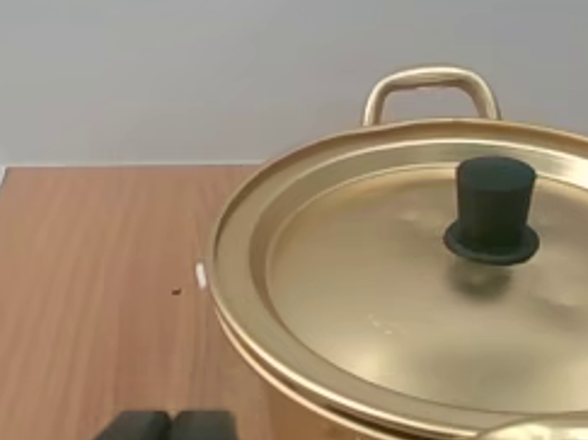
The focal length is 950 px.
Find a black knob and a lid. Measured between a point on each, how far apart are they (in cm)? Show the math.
Black knob: at (492, 230), depth ≈ 27.4 cm
Lid: at (444, 291), depth ≈ 26.4 cm
Gap in the image plane ≈ 2.3 cm
Depth gap = 27.4 - 26.4 = 1.0 cm
Total distance = sqrt(gap in the image plane^2 + depth gap^2) = sqrt(2.3^2 + 1.0^2) = 2.5 cm
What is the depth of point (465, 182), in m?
0.272
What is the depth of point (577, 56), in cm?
47.0
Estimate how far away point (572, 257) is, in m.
0.278
